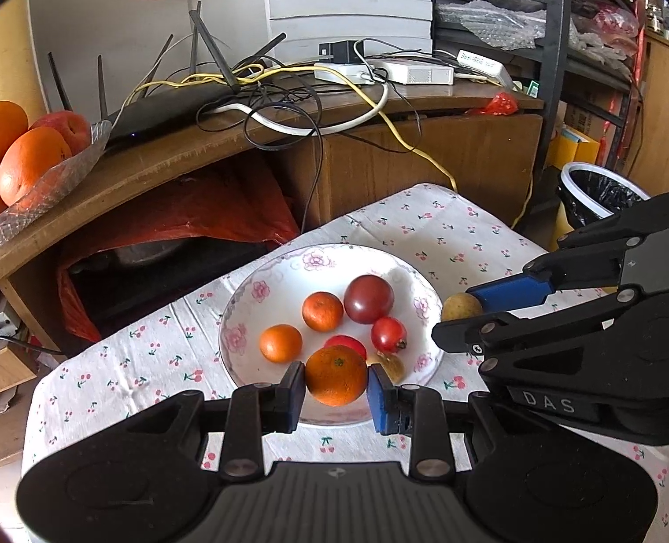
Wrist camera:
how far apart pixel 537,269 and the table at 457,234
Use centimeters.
23.6 centimeters
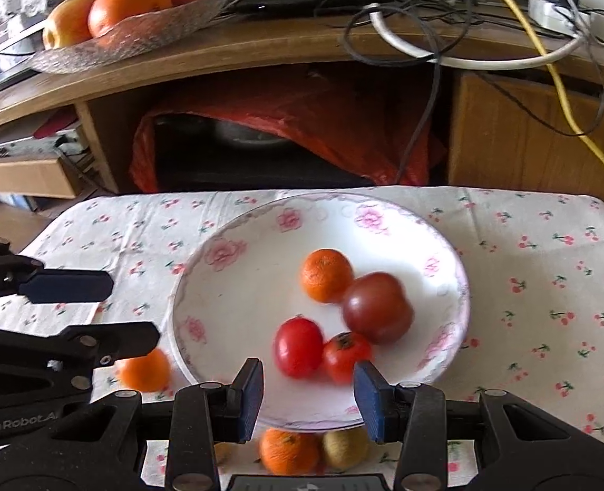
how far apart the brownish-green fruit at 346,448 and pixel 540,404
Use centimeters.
11.8 centimeters
